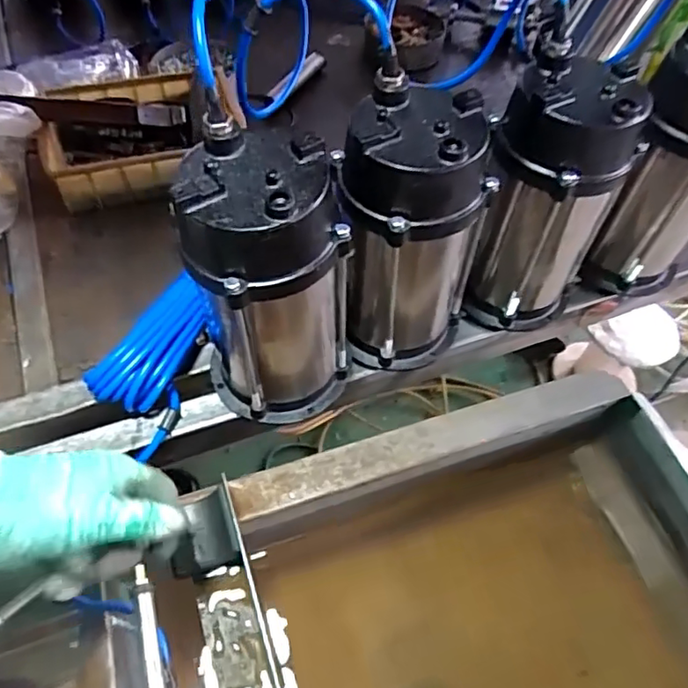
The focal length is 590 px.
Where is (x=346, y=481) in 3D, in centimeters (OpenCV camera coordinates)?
(0.2, 12.9, 55.4)

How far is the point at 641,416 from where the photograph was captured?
0.62 meters

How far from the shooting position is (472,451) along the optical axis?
0.59 metres

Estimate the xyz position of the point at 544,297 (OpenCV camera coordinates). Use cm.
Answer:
(21.7, -5.0, 64.2)

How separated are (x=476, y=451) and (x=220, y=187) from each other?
1.188 ft

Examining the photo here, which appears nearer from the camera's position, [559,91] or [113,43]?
[559,91]

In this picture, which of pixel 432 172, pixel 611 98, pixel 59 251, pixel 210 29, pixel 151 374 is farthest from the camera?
pixel 210 29

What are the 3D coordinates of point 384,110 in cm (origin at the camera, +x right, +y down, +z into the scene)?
(3.1, -18.0, 45.7)

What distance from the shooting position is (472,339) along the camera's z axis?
65.3 cm

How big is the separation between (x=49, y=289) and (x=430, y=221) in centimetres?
45.0

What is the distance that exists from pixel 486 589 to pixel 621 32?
72.7cm

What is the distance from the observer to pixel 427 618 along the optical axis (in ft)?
2.33

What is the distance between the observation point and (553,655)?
26.02 inches

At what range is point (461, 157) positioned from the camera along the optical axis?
432 mm

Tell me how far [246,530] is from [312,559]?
151 mm

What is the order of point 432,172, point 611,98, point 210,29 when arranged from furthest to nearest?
1. point 210,29
2. point 611,98
3. point 432,172

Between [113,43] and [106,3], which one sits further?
[106,3]

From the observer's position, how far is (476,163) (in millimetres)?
447

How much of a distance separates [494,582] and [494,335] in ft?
1.00

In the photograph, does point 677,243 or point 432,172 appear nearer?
point 432,172

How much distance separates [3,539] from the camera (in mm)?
350

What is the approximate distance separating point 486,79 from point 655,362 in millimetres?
741

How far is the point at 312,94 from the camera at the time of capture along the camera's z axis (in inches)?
35.71
